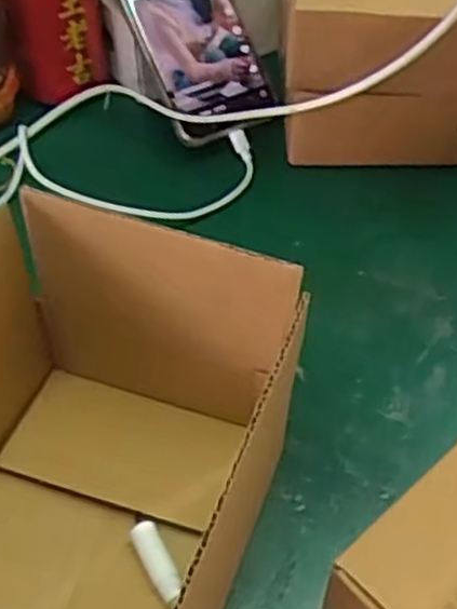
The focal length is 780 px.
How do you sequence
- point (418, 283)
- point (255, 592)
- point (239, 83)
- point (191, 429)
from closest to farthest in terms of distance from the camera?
point (255, 592) → point (191, 429) → point (418, 283) → point (239, 83)

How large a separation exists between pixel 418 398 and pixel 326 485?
0.254 ft

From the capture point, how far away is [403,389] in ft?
1.440

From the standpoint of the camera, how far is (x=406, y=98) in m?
0.506

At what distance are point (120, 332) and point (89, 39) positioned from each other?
0.259 m

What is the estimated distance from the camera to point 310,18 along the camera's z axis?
452 mm

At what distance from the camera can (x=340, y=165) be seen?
22.06 inches

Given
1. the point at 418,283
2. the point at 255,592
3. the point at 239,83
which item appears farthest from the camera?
the point at 239,83

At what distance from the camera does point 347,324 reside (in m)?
0.470

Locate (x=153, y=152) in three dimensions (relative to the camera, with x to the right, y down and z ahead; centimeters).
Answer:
(-5.3, -11.0, 58.4)

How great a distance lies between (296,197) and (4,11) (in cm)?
22.5

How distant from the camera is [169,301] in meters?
0.367

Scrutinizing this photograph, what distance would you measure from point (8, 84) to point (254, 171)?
0.580ft

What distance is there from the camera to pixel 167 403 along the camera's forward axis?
1.403 ft

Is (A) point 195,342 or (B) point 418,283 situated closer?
(A) point 195,342

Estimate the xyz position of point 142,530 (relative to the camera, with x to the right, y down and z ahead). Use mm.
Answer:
(-41, 109, 372)

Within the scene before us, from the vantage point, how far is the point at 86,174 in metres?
0.596

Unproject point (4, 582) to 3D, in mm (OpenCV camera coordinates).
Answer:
(-104, 130, 366)

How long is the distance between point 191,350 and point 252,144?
0.711ft

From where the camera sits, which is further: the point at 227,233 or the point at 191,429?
the point at 227,233

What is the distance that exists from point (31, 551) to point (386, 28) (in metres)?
0.343

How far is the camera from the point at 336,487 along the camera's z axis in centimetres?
40.0
